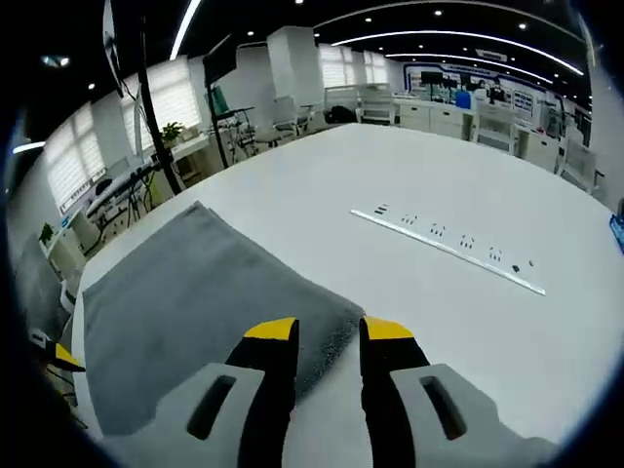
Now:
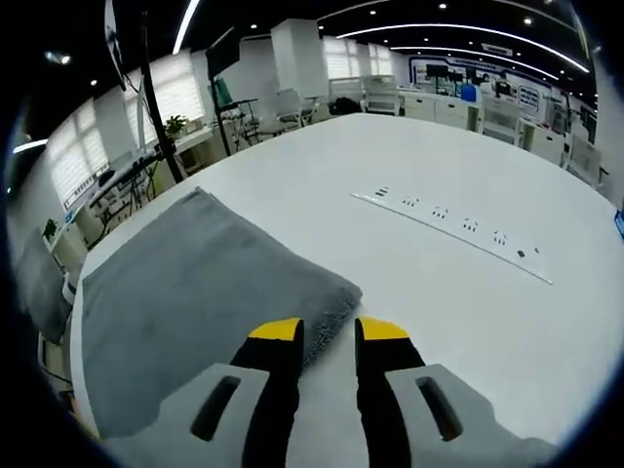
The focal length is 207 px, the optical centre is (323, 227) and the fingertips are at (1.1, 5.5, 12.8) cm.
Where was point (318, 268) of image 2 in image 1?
[319, 288]
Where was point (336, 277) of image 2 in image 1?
[338, 297]
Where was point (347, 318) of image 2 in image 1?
[352, 338]
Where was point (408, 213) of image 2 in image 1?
[405, 230]
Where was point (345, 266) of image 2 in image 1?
[349, 287]
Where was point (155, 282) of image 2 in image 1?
[158, 298]
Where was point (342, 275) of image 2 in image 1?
[343, 296]
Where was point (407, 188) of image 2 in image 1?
[404, 205]
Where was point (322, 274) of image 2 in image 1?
[324, 294]
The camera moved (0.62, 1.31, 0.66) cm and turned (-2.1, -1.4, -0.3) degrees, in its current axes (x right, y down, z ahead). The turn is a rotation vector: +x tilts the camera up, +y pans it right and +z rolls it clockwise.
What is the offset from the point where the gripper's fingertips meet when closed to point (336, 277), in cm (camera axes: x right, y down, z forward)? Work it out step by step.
Same point in image 1: (338, 297)
Lens distortion: too large to triangulate
Depth: about 17.0 cm
Right of the camera: about 1.2 cm
Down from the camera: about 4.2 cm
From the fingertips = (right, down, depth) - fingertips = (1.2, 4.2, 17.0) - (1.1, 5.5, 12.8) = (0.1, -1.3, 4.2) cm
Between the fingers? no
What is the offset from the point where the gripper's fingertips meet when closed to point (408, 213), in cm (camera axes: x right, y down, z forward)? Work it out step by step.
Same point in image 1: (405, 230)
Lens distortion: too large to triangulate
Depth: about 23.5 cm
Right of the camera: about 10.3 cm
Down from the camera: about -1.8 cm
From the fingertips = (right, down, depth) - fingertips = (10.3, -1.8, 23.5) - (1.1, 5.5, 12.8) = (9.2, -7.3, 10.7) cm
Between the fingers? no
